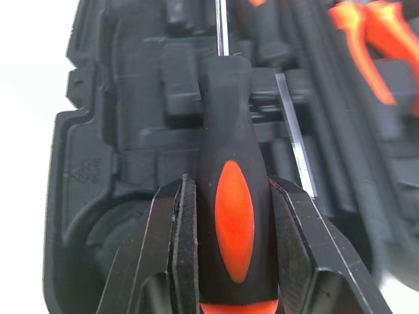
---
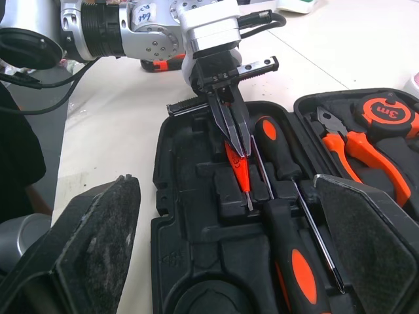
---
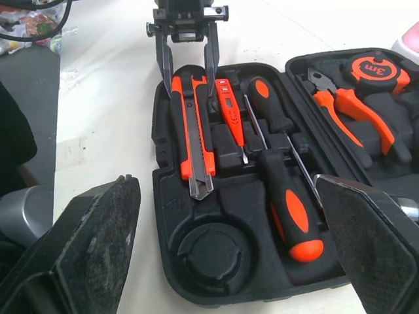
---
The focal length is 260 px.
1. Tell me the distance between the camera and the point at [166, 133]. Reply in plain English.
It's roughly 9.5 inches from the lens.
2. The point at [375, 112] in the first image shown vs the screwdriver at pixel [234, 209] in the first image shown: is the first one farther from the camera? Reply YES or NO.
YES
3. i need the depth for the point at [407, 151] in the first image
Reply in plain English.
Looks like 5.2 inches.
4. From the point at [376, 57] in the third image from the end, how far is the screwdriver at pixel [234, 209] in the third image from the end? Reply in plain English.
Roughly 6.2 inches.
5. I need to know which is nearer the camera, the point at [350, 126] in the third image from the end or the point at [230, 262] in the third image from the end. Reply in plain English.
I'd say the point at [230, 262] in the third image from the end.
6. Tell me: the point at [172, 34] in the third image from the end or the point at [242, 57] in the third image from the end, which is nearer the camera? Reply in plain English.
The point at [242, 57] in the third image from the end is closest.
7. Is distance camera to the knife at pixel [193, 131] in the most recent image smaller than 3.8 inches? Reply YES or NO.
NO
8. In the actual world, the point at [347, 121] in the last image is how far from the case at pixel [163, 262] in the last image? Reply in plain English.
8.4 inches
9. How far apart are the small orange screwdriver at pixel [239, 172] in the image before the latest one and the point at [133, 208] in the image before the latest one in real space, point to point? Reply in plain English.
They're about 6.0 inches apart.
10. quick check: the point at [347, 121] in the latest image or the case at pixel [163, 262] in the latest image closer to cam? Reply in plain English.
The case at pixel [163, 262] in the latest image, I think.
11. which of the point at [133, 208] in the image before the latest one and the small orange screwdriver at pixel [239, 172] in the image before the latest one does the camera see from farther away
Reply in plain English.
I'd go with the small orange screwdriver at pixel [239, 172] in the image before the latest one.
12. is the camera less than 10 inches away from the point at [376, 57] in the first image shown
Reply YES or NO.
YES
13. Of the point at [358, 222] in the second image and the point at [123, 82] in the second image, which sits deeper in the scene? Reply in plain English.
the point at [123, 82] in the second image
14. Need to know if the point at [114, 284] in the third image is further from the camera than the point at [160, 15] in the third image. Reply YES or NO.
NO
